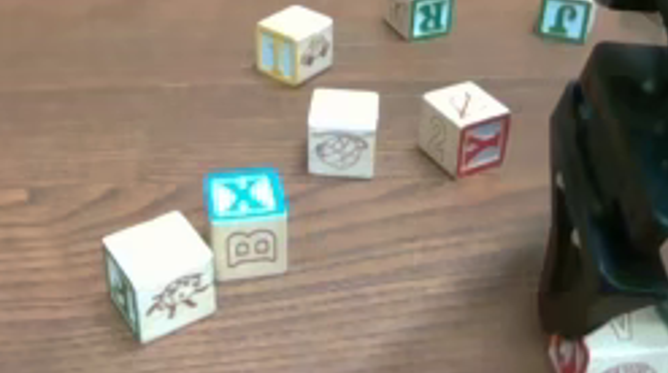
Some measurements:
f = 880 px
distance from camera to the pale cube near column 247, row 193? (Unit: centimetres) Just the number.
34.5
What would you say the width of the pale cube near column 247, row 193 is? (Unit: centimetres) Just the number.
3.0
